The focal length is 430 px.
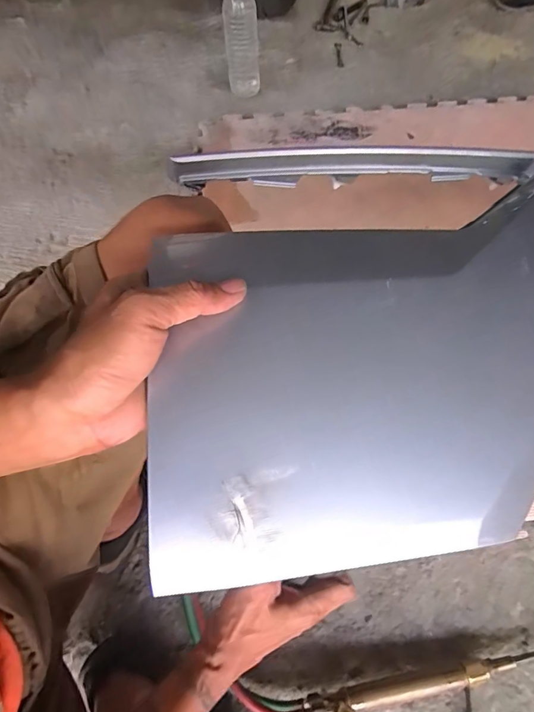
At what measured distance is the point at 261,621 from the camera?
1.142 ft

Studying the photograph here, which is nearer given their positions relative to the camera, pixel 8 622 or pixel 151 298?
pixel 151 298

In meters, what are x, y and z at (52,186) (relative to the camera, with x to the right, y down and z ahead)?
(-0.499, -0.394, 1.009)

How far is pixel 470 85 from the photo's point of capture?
3.940 ft

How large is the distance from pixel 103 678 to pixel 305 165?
59.1cm

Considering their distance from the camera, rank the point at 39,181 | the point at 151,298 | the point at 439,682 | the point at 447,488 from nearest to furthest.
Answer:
the point at 151,298
the point at 447,488
the point at 439,682
the point at 39,181

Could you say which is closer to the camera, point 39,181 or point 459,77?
point 39,181

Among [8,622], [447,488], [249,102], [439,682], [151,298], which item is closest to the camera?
[151,298]

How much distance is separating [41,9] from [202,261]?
1858mm

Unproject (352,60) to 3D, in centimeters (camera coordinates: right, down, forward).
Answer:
(25.5, -87.3, 126.3)

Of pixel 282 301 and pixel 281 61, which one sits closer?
pixel 282 301

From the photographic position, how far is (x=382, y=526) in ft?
0.850

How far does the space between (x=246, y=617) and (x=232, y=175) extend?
0.389 meters

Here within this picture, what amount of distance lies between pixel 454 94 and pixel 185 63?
77.7cm

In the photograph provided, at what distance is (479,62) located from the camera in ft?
4.090

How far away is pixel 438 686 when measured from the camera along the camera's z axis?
1.711 ft

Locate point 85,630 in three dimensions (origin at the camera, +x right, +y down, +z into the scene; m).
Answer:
(-0.244, 0.369, 0.582)

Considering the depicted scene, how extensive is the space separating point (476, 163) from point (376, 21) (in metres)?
1.325

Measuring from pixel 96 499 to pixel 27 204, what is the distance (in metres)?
0.825

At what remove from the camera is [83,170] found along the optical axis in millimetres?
1053

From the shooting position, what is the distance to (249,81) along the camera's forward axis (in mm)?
1142

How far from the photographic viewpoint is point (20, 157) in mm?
1084

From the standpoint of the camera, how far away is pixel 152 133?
1.068 meters
